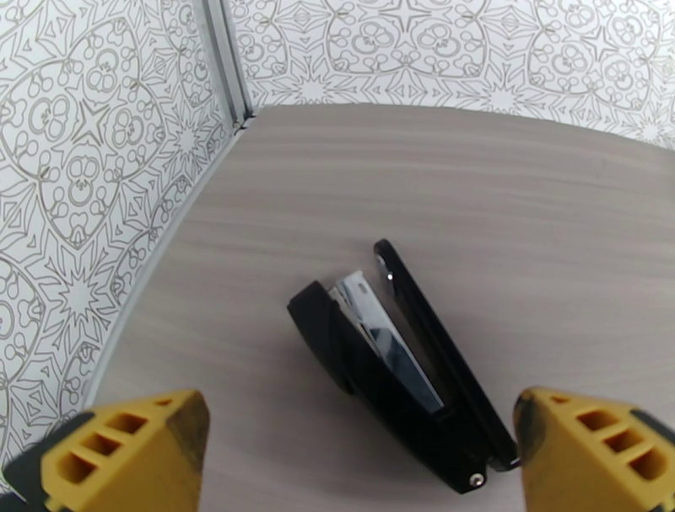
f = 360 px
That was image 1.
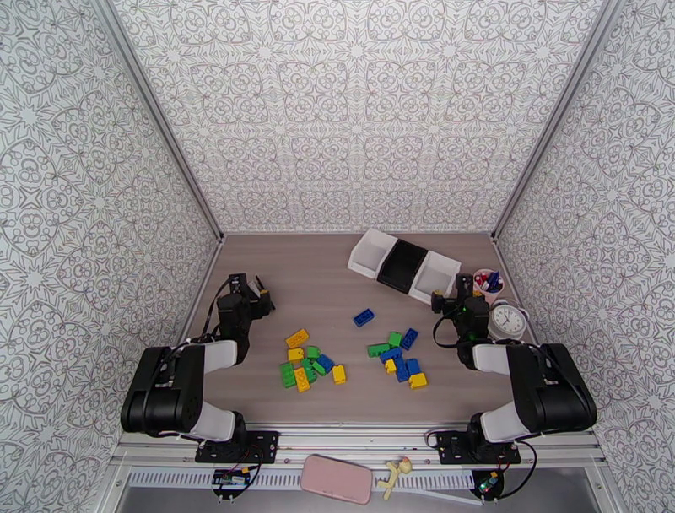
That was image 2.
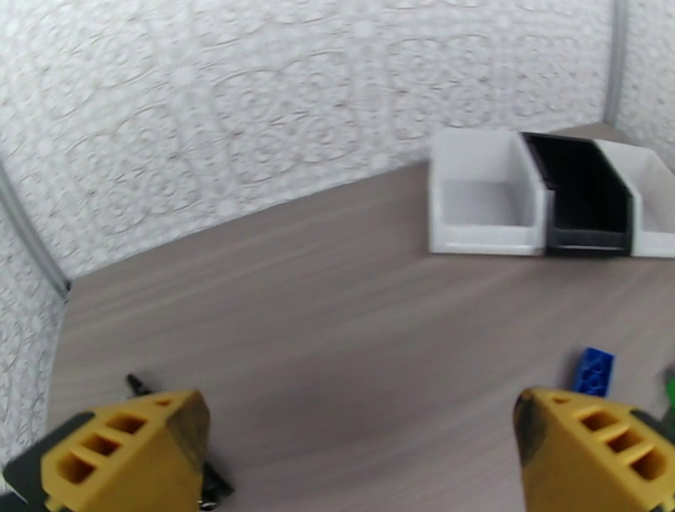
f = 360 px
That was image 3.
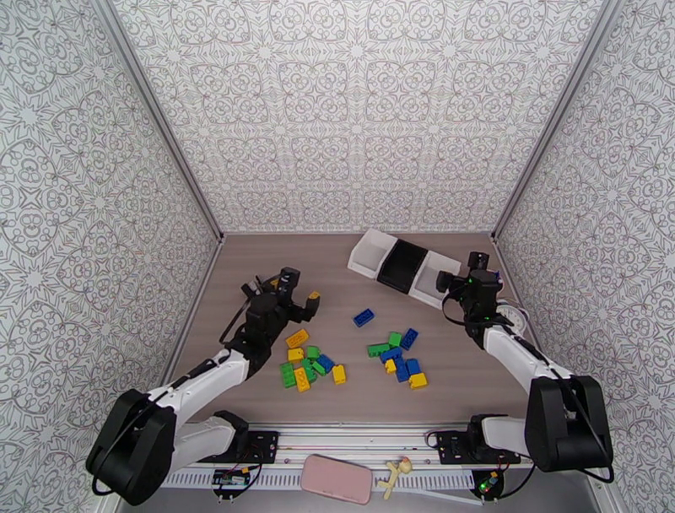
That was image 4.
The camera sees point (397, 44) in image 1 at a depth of 14 inches.
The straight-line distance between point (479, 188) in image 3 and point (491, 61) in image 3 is 9 inches.
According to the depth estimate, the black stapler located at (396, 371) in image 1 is 7 inches from the camera.
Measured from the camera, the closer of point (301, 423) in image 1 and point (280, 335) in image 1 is point (301, 423) in image 1.
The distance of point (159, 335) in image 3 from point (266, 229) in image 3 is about 8 inches.
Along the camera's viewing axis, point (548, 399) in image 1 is 3 inches out.
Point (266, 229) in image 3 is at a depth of 18 inches.
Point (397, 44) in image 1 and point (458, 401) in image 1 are 15 inches apart.
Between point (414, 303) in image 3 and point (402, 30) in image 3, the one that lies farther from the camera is point (402, 30) in image 3.
